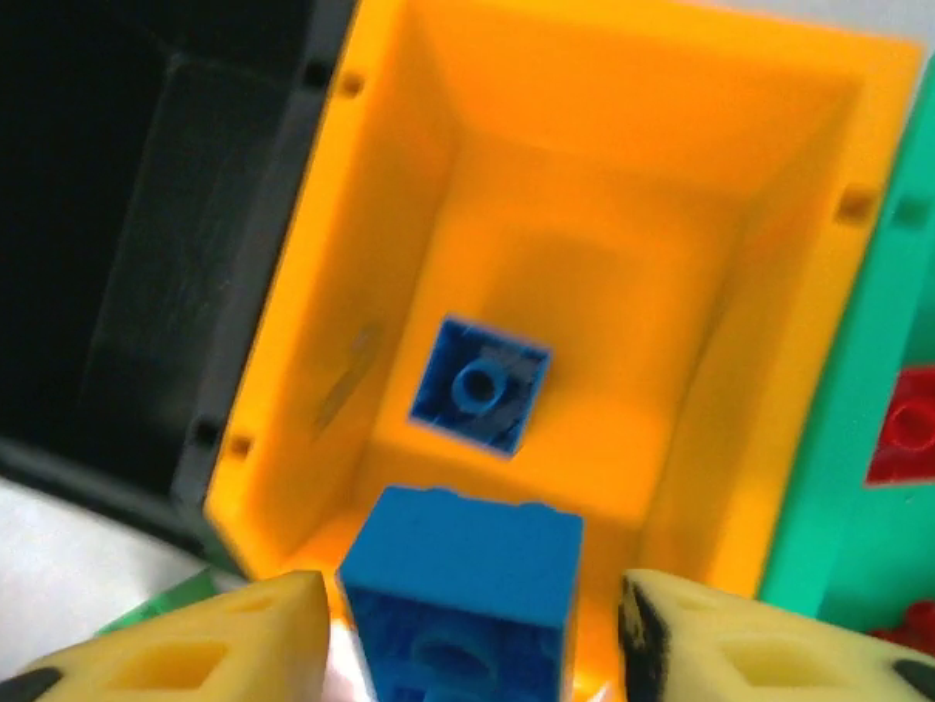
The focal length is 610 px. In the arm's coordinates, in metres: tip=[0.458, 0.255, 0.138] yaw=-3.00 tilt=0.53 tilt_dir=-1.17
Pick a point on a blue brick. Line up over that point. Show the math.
Blue brick: pixel (458, 560)
Spot straight below the gripper: (472, 602)
Gap right in the image: about -0.001 m
Gap up in the image: about 0.008 m
Image right, in the arm's axes = (cos(yaw), sin(yaw)) = (cos(-3.00), sin(-3.00)) = (-0.990, -0.141)
Image up, in the arm's axes = (-sin(yaw), cos(yaw)) = (0.141, -0.990)
Move = gap right * image right + gap up * image up = -0.001 * (-0.990, -0.141) + 0.008 * (0.141, -0.990) = (0.002, -0.008) m
Goal = tip + move = (0.458, 0.255) + (0.002, -0.008) = (0.460, 0.247) m
Distance to move = sqrt(0.002^2 + (-0.008)^2) = 0.008 m
Lined up to begin with (within 0.02 m)? 0.008 < 0.02, so yes
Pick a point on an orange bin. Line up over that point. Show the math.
Orange bin: pixel (594, 201)
Spot straight below the gripper: (472, 602)
Gap right in the image: about 0.026 m
Gap up in the image: about 0.097 m
Image right, in the arm's axes = (cos(yaw), sin(yaw)) = (cos(-3.00), sin(-3.00)) = (-0.990, -0.141)
Image up, in the arm's axes = (-sin(yaw), cos(yaw)) = (0.141, -0.990)
Move = gap right * image right + gap up * image up = 0.026 * (-0.990, -0.141) + 0.097 * (0.141, -0.990) = (-0.012, -0.100) m
Goal = tip + move = (0.458, 0.255) + (-0.012, -0.100) = (0.446, 0.155) m
Distance to move = sqrt((-0.012)^2 + (-0.100)^2) = 0.101 m
Lined up to begin with (within 0.02 m)? 0.101 >= 0.02, so no
